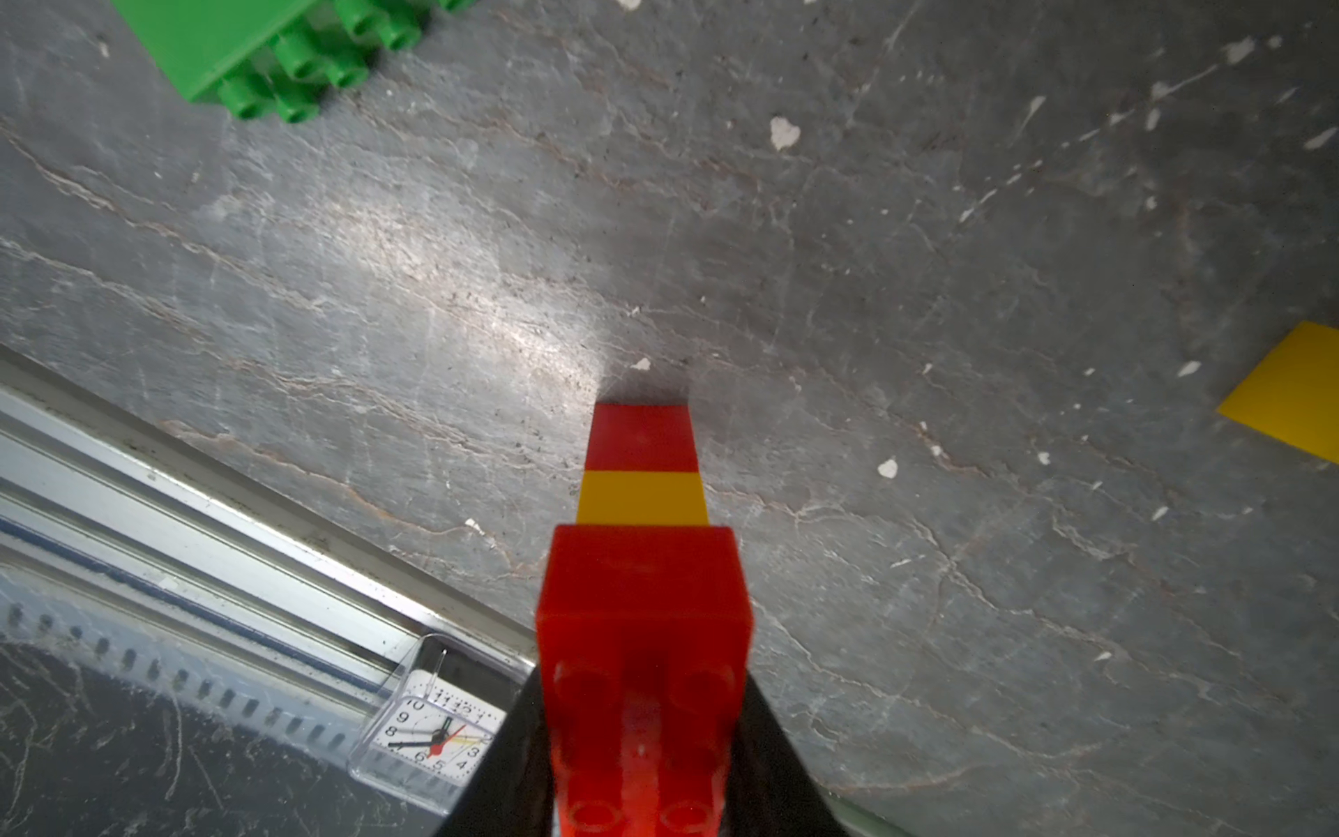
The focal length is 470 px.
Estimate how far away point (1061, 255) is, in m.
0.138
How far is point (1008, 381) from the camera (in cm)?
15.6
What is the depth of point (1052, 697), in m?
0.231
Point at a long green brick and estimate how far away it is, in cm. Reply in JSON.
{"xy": [253, 56], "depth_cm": 9.3}
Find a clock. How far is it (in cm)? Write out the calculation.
Pixel: (420, 748)
Opposite edges: (392, 793), (472, 655)
Span in the image = √((472 − 392)² + (793 − 655)²) = 160 px
Real span ≈ 6.9 cm
Distance from the camera = focal length × real span ÷ span in the image = 470 × 6.9 ÷ 160 = 20.3 cm
